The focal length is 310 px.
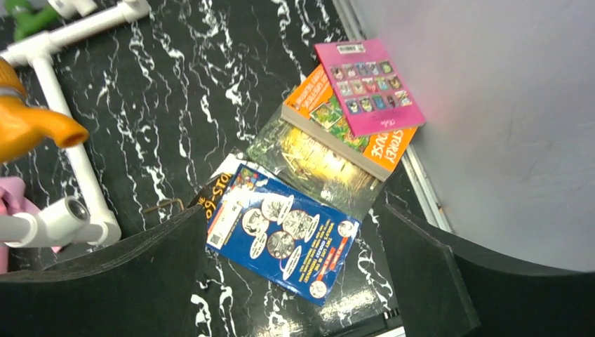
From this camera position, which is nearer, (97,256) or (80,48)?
(97,256)

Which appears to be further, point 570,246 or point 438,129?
point 438,129

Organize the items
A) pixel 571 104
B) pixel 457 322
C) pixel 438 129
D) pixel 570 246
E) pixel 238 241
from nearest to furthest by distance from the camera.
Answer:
pixel 457 322 → pixel 571 104 → pixel 570 246 → pixel 238 241 → pixel 438 129

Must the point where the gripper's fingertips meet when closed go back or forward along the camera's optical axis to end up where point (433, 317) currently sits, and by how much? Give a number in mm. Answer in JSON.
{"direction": "back", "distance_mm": 56}

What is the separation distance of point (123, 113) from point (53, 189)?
164 mm

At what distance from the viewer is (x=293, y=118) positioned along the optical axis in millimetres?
490

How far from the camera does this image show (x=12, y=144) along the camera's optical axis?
0.201 meters

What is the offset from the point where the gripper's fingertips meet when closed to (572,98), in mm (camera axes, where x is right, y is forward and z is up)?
(246, 118, 84)

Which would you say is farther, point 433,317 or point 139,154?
point 139,154

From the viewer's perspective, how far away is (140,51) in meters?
0.553

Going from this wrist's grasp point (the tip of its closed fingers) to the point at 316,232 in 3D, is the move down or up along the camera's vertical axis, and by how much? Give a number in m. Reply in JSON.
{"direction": "down", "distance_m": 0.069}

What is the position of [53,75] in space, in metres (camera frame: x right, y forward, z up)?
(-0.417, 0.513, 0.164)

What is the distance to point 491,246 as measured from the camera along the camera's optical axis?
43.7 centimetres

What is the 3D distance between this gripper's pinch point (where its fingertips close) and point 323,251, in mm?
300

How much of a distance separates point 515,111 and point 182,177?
465 millimetres

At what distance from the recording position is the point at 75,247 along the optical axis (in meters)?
0.465

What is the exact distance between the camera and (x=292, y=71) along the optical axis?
55.1 centimetres

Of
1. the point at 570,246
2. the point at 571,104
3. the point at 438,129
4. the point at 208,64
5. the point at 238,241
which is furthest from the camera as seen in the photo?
the point at 208,64

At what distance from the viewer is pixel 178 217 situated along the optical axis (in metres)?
0.123

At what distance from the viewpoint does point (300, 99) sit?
48.8cm

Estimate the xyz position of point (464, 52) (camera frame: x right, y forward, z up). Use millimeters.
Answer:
(204, 371, 147)

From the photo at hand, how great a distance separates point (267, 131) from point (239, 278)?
0.236 meters

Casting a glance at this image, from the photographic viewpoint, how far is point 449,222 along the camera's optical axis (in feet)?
1.648

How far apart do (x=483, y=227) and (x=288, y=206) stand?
0.286 m

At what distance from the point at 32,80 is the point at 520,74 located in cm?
73.6

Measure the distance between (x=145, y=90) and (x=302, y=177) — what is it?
0.320 m

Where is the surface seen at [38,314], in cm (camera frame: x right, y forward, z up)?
(-4.6, 5.3, -2.5)
